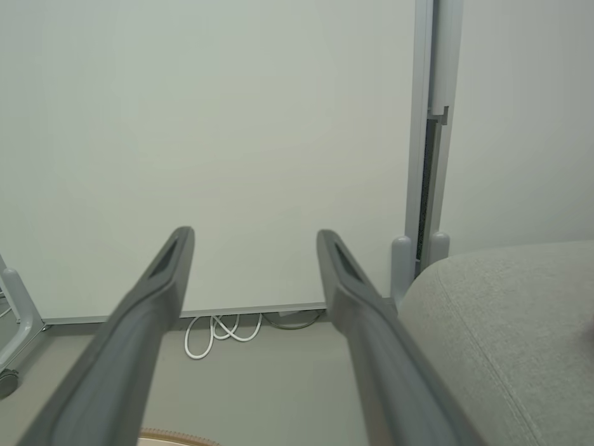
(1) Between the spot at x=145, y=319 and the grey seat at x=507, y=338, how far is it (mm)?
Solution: 331 mm.
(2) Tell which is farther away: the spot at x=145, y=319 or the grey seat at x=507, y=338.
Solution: The grey seat at x=507, y=338.
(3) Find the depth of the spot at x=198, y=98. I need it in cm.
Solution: 55.5 cm.
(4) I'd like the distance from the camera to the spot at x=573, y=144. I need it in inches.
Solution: 25.0 in.
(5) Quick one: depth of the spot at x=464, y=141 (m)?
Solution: 0.622 m.
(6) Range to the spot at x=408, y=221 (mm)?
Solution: 687 mm.
